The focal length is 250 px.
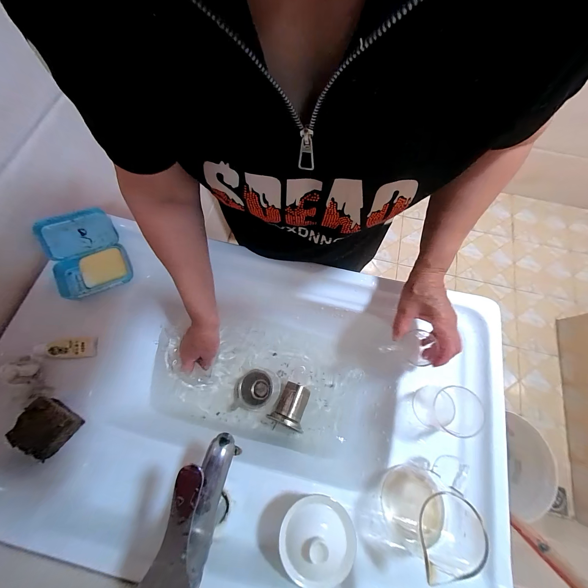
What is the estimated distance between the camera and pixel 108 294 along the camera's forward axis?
1.514 ft

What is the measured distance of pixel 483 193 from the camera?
0.324 meters

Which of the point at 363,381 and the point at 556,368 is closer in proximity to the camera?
the point at 363,381

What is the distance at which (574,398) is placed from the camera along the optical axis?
43.74 inches

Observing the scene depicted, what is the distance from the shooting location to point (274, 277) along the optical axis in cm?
46.3

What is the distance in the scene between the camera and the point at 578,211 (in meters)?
1.511

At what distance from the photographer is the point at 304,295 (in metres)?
0.477

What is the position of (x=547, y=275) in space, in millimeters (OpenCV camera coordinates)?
(1366, -97, 1362)

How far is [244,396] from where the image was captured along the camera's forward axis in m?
0.499

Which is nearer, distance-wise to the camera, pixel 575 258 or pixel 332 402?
pixel 332 402

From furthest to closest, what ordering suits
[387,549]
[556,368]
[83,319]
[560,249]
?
[560,249], [556,368], [83,319], [387,549]

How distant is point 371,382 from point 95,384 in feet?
1.571

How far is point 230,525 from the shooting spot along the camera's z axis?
346 mm

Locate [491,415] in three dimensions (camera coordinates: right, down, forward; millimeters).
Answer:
(299, 184, 384)

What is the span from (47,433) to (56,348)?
126mm

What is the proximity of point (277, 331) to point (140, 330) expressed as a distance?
0.266 meters

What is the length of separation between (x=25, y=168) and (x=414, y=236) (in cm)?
149.6

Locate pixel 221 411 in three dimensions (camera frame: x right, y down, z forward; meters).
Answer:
(-0.144, 0.233, 0.504)

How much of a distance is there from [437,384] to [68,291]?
2.179ft

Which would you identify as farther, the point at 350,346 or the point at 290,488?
the point at 350,346

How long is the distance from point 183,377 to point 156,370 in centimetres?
5.8

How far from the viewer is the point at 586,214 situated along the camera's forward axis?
151.2 centimetres

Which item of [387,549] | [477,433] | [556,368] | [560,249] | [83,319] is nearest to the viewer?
[387,549]
